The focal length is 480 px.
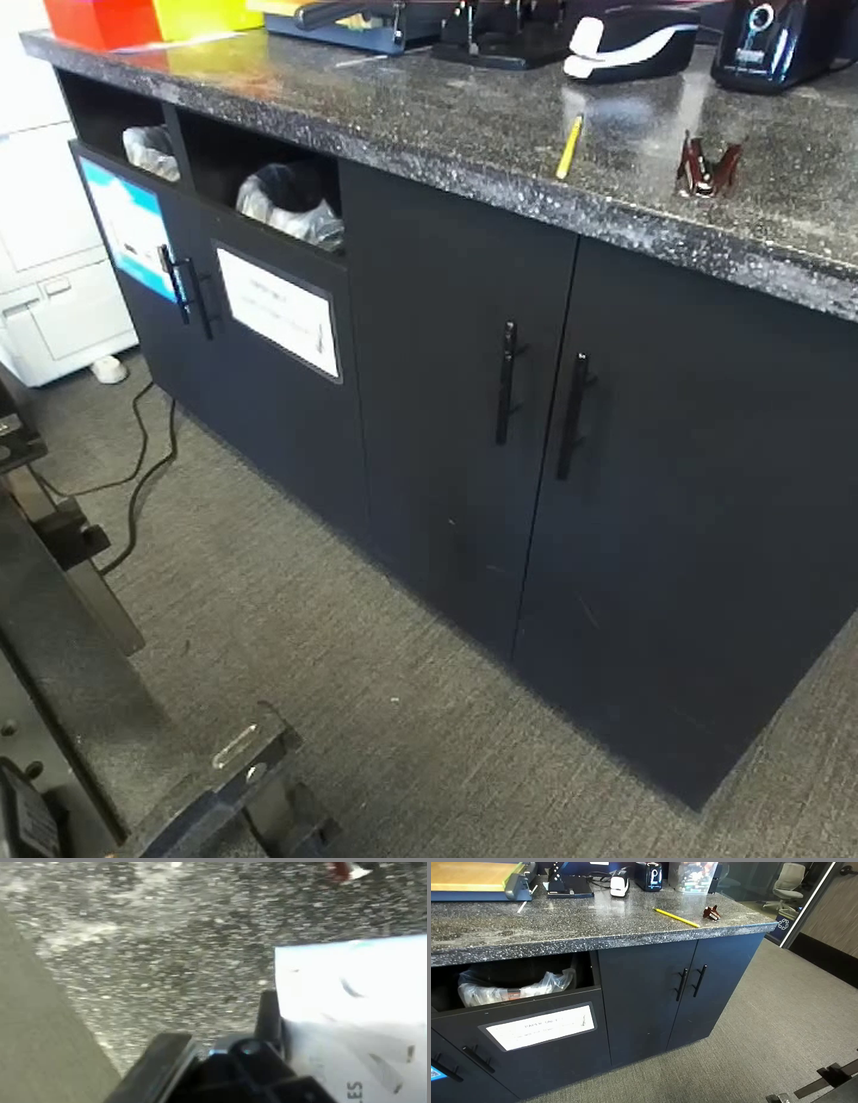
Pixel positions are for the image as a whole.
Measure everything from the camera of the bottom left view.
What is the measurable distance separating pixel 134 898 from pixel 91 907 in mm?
34

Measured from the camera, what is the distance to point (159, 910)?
355mm

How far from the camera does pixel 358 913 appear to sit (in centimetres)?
33.1

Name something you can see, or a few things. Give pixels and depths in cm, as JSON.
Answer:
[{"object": "speckled dark counter", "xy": [137, 904], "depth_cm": 35.6}]

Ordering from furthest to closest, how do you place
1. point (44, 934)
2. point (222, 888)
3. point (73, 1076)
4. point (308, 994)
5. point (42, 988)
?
point (73, 1076), point (42, 988), point (44, 934), point (222, 888), point (308, 994)

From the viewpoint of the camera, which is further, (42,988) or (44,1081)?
(44,1081)

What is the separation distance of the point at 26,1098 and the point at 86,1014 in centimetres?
149.0

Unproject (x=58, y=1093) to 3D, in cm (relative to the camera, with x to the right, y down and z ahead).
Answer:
(-51.7, 37.3, 172.4)

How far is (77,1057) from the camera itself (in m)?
1.628

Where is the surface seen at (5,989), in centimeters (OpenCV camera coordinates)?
(-60.6, 2.1, 151.8)

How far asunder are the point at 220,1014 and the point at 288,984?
25.5 centimetres

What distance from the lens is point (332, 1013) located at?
144 millimetres

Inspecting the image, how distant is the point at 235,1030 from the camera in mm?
402

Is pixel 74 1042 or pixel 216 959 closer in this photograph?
pixel 216 959

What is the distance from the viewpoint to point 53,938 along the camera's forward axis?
38.2 cm

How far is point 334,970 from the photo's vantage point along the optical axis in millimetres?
140

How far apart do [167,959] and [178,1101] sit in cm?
27.1

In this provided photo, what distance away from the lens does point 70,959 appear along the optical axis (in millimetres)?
390
